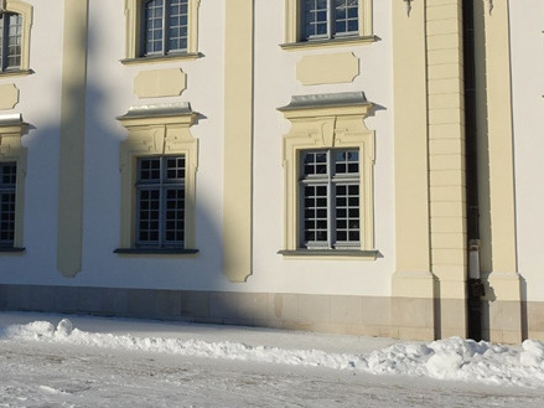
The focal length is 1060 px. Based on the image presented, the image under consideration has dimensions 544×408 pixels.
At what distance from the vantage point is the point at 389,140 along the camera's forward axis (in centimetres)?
1676

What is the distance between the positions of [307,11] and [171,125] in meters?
3.01

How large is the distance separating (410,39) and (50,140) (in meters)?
6.78

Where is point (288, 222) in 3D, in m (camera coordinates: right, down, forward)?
(0.24, 0.29, 17.22)

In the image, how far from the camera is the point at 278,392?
33.7 feet

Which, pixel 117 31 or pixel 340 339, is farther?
pixel 117 31

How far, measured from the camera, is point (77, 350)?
13.4 metres

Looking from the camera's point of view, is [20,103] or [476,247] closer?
[476,247]

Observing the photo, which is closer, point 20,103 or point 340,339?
point 340,339

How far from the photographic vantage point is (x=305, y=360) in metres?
13.0

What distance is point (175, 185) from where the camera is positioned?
18.2m

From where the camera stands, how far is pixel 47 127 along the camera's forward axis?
752 inches

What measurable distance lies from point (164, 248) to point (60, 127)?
310 centimetres

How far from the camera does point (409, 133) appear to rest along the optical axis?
16.6m

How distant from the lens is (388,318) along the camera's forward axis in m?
16.4

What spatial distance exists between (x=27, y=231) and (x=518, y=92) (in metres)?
8.84

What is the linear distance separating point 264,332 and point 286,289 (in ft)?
3.34

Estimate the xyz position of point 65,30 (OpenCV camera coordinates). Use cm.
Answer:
(-381, -321, 1912)

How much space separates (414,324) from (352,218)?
1.93 meters

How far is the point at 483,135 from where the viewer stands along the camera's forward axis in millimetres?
16544

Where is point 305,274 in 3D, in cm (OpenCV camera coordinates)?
(51, 111, 1707)
